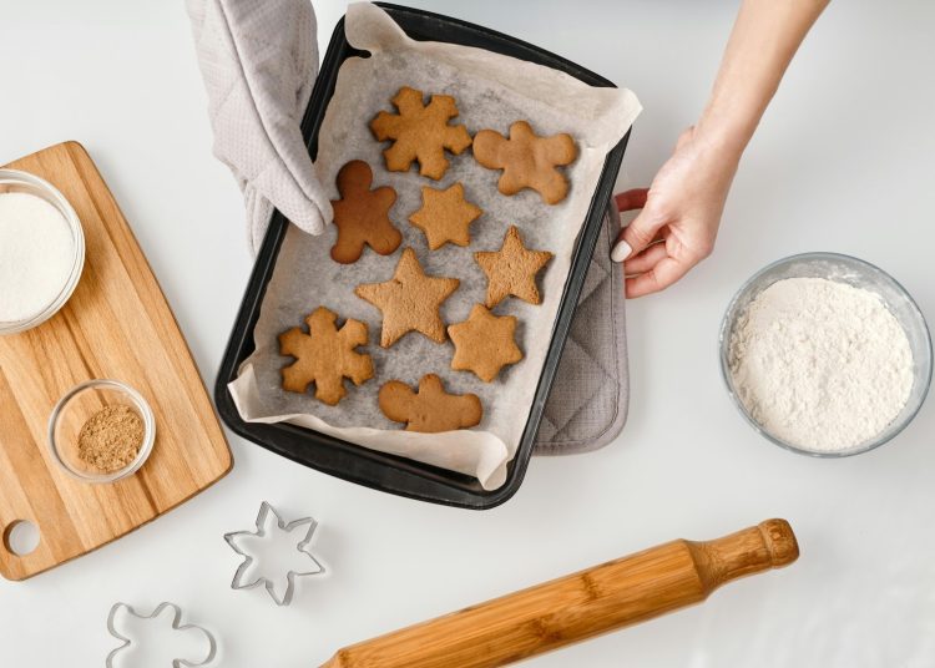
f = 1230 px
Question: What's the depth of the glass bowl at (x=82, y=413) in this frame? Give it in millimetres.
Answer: 1003 millimetres from the camera.

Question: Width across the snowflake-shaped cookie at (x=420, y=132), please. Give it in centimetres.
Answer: Approximately 8.3 centimetres.

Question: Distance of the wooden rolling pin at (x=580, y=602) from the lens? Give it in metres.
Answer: I'd estimate 0.942 metres.

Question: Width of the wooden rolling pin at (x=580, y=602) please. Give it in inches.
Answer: Probably around 1.9 inches.

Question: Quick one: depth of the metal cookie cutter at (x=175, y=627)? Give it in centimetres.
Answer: Depth: 100.4 centimetres.

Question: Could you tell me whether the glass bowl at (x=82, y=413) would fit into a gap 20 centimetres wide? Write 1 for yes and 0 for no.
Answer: 1

